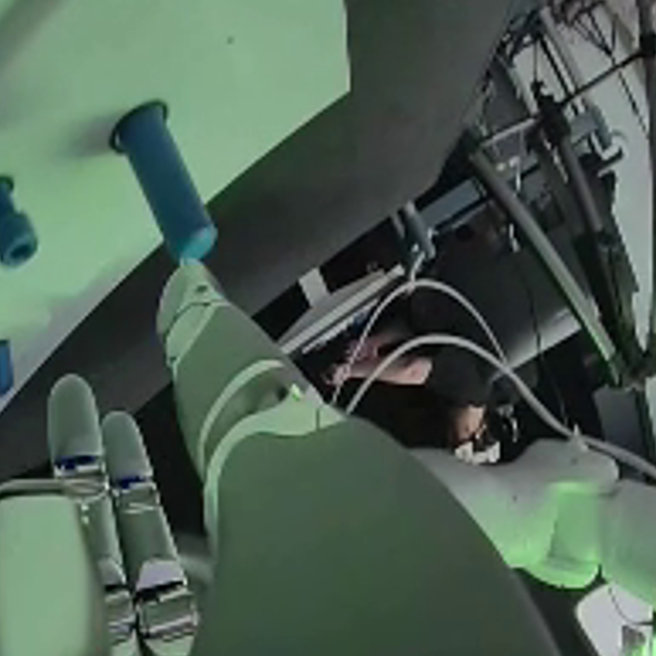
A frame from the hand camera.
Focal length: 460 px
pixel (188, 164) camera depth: 191 millimeters
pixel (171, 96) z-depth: 147 millimeters
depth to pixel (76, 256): 182 millimeters
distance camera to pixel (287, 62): 181 millimeters
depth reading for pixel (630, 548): 378 millimeters
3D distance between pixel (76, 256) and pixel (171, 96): 76 millimeters
